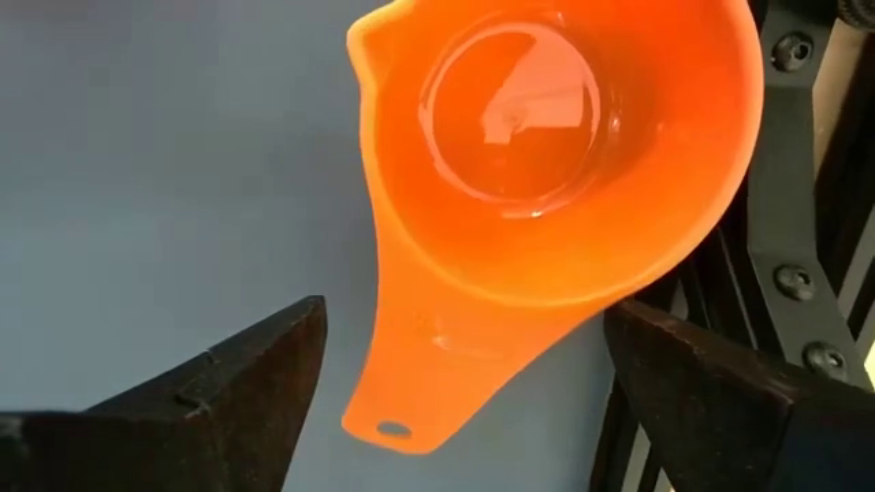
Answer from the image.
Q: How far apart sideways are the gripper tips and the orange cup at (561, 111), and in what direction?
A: Right: 1.0 inches
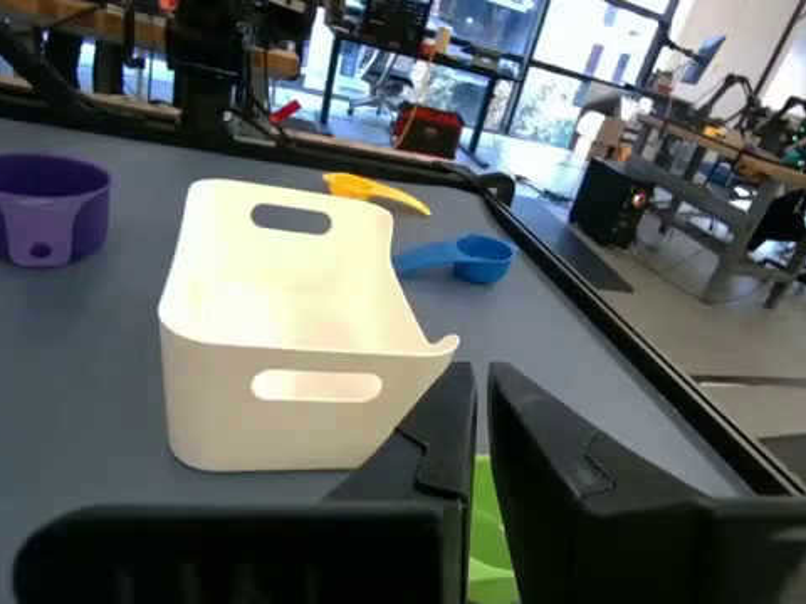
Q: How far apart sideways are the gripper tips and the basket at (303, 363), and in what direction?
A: Left: 2.6 inches
